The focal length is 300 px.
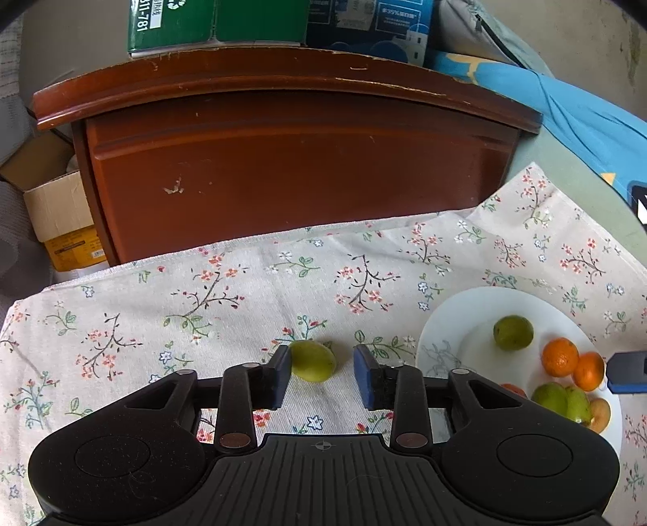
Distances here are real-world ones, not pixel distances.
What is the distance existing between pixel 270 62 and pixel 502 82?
351 millimetres

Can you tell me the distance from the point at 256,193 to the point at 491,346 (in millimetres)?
220

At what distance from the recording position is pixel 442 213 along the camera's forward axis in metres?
0.323

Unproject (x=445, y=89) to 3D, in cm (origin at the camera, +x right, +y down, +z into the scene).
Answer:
(10.1, -15.9, 20.1)

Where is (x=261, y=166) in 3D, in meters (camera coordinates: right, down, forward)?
(-0.048, -0.086, 0.214)

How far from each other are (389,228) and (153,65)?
258 mm

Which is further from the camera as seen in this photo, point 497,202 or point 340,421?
point 497,202

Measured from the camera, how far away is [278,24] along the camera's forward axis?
0.444ft

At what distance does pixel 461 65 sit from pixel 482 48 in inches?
2.03

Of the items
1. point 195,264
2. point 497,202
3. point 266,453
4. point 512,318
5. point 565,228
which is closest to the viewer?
point 266,453

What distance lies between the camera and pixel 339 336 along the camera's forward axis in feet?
0.672

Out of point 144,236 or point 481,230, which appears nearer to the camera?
point 144,236

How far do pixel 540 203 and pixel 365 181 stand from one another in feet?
0.729

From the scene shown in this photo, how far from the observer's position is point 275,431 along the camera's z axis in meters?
0.151

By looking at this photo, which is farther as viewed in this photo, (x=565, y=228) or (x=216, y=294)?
(x=565, y=228)

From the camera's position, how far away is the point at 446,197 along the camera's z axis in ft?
1.035

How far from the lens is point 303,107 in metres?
0.191

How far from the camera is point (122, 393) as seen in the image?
0.149m

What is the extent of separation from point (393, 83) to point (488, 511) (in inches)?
9.46

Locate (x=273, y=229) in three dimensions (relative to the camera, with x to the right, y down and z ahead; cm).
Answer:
(-4.5, -4.4, 26.0)

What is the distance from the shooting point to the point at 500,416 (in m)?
0.063

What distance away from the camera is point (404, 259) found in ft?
0.862

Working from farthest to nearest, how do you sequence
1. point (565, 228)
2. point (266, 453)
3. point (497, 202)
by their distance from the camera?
point (497, 202)
point (565, 228)
point (266, 453)
